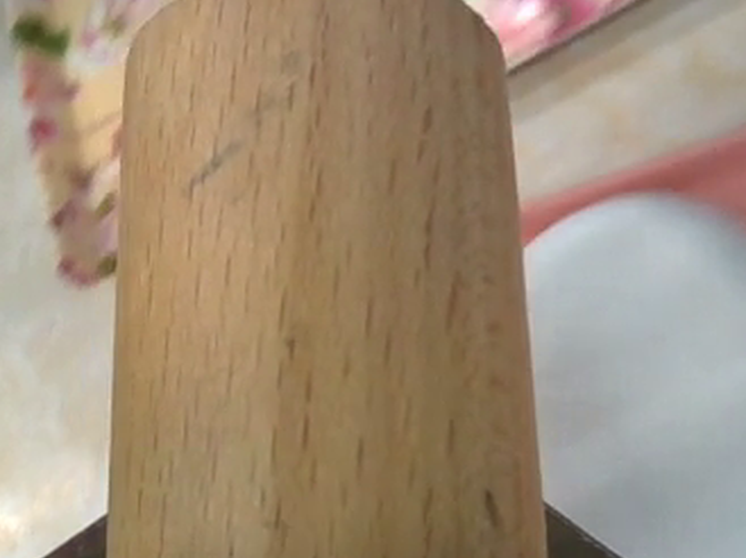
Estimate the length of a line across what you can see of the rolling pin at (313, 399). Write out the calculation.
Actual span ≈ 3.2 cm
Edge pixels: (114, 399), (531, 399)
Span in pixels = 531 − 114 = 417 px
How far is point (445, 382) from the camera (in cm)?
7.1
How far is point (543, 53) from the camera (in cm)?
27.6
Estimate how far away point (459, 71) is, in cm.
8.0
